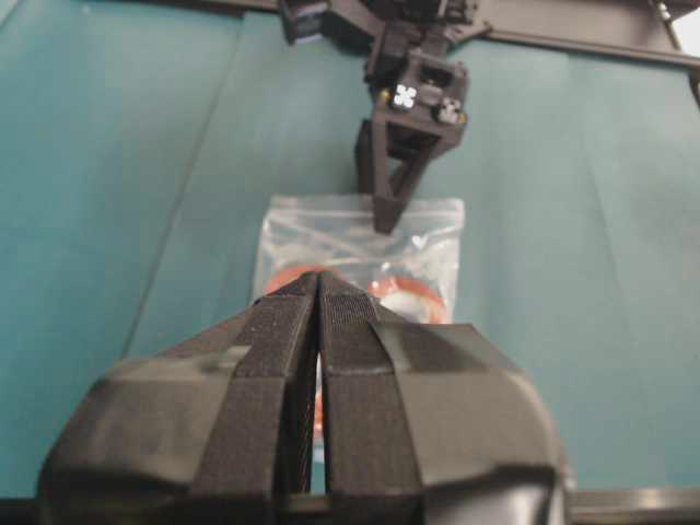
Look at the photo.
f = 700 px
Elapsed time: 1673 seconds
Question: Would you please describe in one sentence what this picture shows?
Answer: A dark robot gripper is seen in front of a clear zip-top bag with reddish-orange, rounded items inside, on a teal surface, with another dark gripper reaching in from the top.

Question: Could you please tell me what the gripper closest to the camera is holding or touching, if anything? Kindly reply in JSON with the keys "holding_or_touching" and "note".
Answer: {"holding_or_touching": "unclear", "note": "The finger tips are together in front of a clear plastic bag, but it isn't clear whether they are touching it."}

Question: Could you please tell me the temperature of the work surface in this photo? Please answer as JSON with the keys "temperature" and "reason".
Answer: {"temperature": null, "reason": "I can't tell the surface's temperature from a photo."}

Question: What's the range from the camera to the bag at pixel column 329, row 224 (cm)?
Answer: ~51.6 cm.

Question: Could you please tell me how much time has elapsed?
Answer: 1673 seconds

